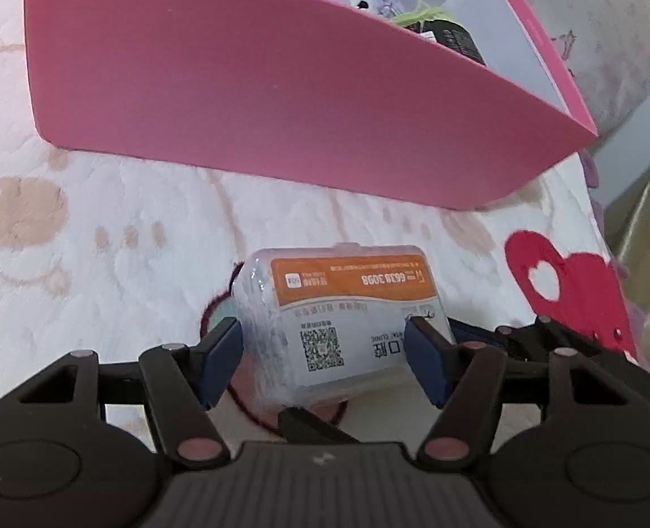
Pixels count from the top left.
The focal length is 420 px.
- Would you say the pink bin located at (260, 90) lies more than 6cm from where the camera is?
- yes
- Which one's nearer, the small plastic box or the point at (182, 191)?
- the small plastic box
